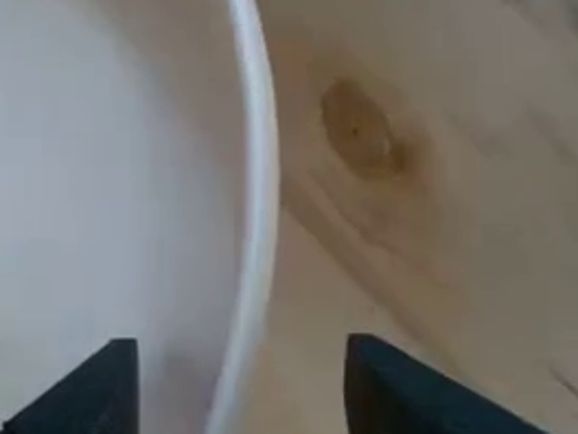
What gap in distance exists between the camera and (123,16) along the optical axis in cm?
13.4

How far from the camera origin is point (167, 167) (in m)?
0.131

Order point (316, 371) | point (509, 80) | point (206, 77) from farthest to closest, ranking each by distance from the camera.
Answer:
point (316, 371), point (509, 80), point (206, 77)

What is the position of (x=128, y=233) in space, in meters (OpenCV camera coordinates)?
(-0.031, 0.003, 0.134)

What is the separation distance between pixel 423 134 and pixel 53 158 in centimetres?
9.9

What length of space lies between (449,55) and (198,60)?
0.290ft

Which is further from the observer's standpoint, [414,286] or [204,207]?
[414,286]

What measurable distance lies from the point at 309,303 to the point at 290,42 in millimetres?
75

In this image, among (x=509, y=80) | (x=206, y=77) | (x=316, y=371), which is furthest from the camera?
(x=316, y=371)

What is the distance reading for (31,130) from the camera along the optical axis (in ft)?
0.479

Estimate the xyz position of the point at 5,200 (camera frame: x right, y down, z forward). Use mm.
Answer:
(-62, -4, 148)

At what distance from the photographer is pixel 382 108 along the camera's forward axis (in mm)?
199

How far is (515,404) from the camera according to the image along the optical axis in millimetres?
193

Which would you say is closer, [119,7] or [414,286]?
[119,7]

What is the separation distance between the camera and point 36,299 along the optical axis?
14.2 cm

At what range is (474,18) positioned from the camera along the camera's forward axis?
0.190m

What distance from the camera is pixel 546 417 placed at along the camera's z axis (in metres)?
0.191

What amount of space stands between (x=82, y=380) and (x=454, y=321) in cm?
13.2

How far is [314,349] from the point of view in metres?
0.211

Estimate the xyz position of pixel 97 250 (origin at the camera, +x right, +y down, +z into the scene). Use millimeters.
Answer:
(-38, 7, 137)

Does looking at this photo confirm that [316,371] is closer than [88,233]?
No

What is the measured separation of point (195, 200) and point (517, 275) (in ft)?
0.326
